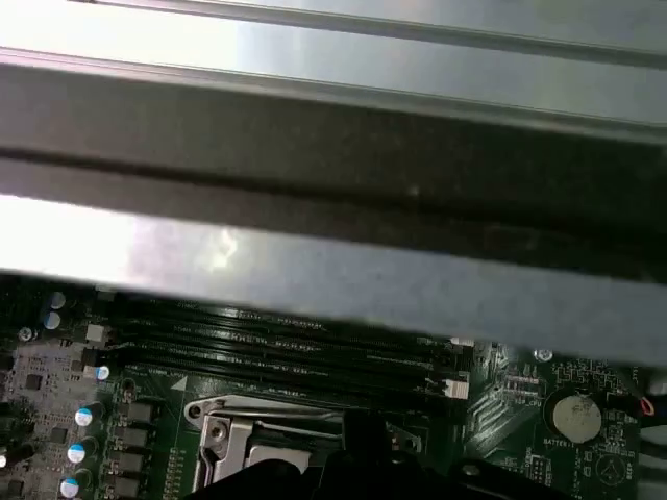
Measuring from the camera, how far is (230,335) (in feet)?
0.59

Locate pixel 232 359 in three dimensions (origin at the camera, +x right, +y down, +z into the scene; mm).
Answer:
(-43, 45, 180)

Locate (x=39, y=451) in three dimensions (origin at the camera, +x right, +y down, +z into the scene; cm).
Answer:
(-12.9, 8.6, 17.9)

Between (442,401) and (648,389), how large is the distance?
3.50 inches

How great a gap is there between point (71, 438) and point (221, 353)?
76 mm

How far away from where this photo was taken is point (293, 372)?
179mm

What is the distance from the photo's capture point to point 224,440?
173mm

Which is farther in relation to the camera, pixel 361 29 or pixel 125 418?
pixel 361 29

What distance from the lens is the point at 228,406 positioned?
0.18m

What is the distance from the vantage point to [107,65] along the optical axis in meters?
0.23

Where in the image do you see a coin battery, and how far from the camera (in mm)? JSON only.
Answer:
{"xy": [575, 415], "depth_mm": 169}

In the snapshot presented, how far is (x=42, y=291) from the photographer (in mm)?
184

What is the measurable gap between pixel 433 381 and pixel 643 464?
0.11 m

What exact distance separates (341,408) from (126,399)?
95 millimetres

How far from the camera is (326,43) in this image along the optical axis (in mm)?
217

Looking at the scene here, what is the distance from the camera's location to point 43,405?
0.18m

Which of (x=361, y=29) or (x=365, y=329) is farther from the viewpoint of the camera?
(x=361, y=29)

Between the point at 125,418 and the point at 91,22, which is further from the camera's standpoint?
the point at 91,22
